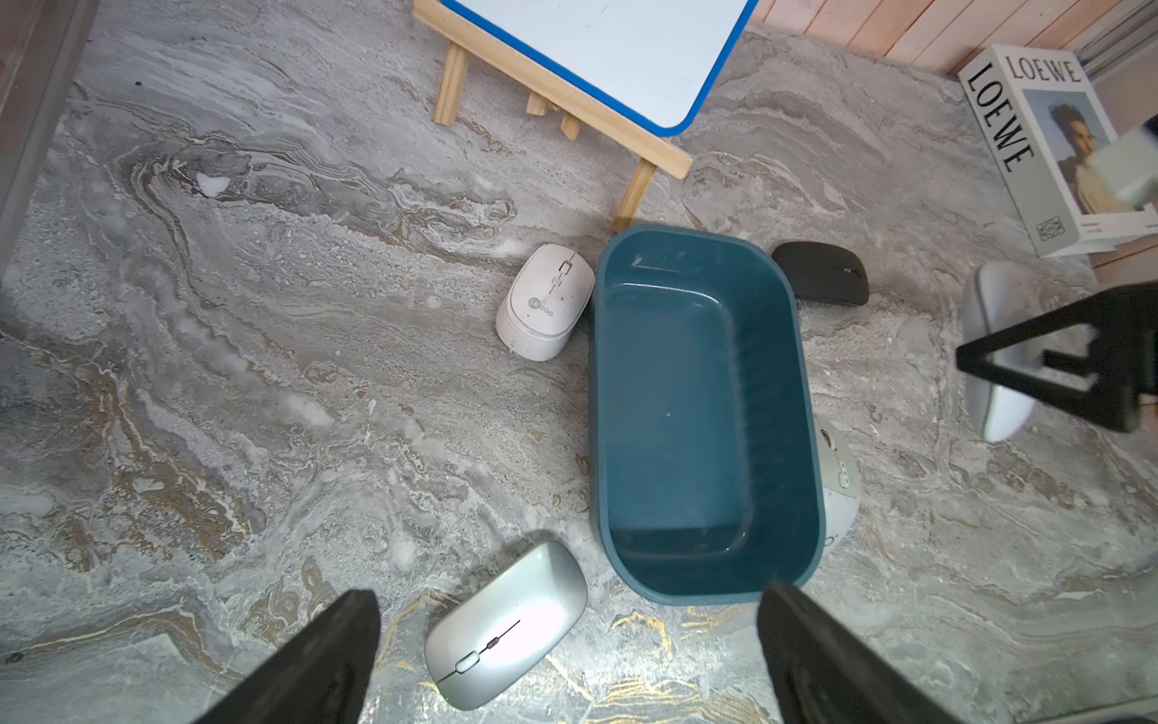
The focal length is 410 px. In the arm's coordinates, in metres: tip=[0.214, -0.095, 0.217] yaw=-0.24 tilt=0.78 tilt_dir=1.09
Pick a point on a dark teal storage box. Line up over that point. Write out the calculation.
Dark teal storage box: pixel (705, 471)
Going straight down, the gripper lands at: (503, 526)
Gap right in the picture ~ 0.161 m
Gap up in the picture ~ 0.036 m
Picture right, in the arm's axes = (cos(yaw), sin(yaw)) = (cos(-0.24), sin(-0.24)) = (0.971, -0.238)
Picture up, in the arm's axes = (-sin(yaw), cos(yaw)) = (0.238, 0.971)
Move = gap right * picture right + gap up * picture up = 0.161 * (0.971, -0.238) + 0.036 * (0.238, 0.971) = (0.165, -0.003) m
Target = tip + move = (0.214, -0.095) + (0.165, -0.003) = (0.379, -0.098) m
Length of the move = sqrt(0.165**2 + (-0.003)**2) = 0.165 m
Lined up before moving (within 0.02 m)? 0.165 >= 0.02, so no
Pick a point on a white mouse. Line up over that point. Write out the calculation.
White mouse: pixel (549, 295)
Going straight down, the gripper lands at: (503, 526)
Gap right in the picture ~ 0.025 m
Gap up in the picture ~ 0.154 m
Picture right, in the arm's axes = (cos(yaw), sin(yaw)) = (cos(-0.24), sin(-0.24)) = (0.971, -0.238)
Picture up, in the arm's axes = (-sin(yaw), cos(yaw)) = (0.238, 0.971)
Move = gap right * picture right + gap up * picture up = 0.025 * (0.971, -0.238) + 0.154 * (0.238, 0.971) = (0.061, 0.144) m
Target = tip + move = (0.214, -0.095) + (0.061, 0.144) = (0.275, 0.049) m
Length of the move = sqrt(0.061**2 + 0.144**2) = 0.156 m
Lined up before moving (within 0.02 m)? 0.156 >= 0.02, so no
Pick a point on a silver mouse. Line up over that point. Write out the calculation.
Silver mouse: pixel (504, 629)
Going straight down, the gripper lands at: (503, 526)
Gap right in the picture ~ 0.003 m
Gap up in the picture ~ -0.057 m
Picture right, in the arm's axes = (cos(yaw), sin(yaw)) = (cos(-0.24), sin(-0.24)) = (0.971, -0.238)
Picture up, in the arm's axes = (-sin(yaw), cos(yaw)) = (0.238, 0.971)
Move = gap right * picture right + gap up * picture up = 0.003 * (0.971, -0.238) + (-0.057) * (0.238, 0.971) = (-0.011, -0.056) m
Target = tip + move = (0.214, -0.095) + (-0.011, -0.056) = (0.203, -0.151) m
Length of the move = sqrt((-0.011)**2 + (-0.056)**2) = 0.057 m
Lined up before moving (within 0.02 m)? 0.057 >= 0.02, so no
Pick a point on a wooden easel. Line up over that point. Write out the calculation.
Wooden easel: pixel (472, 41)
Going straight down, the gripper lands at: (503, 526)
Gap right in the picture ~ -0.041 m
Gap up in the picture ~ 0.304 m
Picture right, in the arm's axes = (cos(yaw), sin(yaw)) = (cos(-0.24), sin(-0.24)) = (0.971, -0.238)
Picture up, in the arm's axes = (-sin(yaw), cos(yaw)) = (0.238, 0.971)
Move = gap right * picture right + gap up * picture up = -0.041 * (0.971, -0.238) + 0.304 * (0.238, 0.971) = (0.033, 0.305) m
Target = tip + move = (0.214, -0.095) + (0.033, 0.305) = (0.247, 0.210) m
Length of the move = sqrt(0.033**2 + 0.305**2) = 0.307 m
Lined up before moving (within 0.02 m)? 0.307 >= 0.02, so no
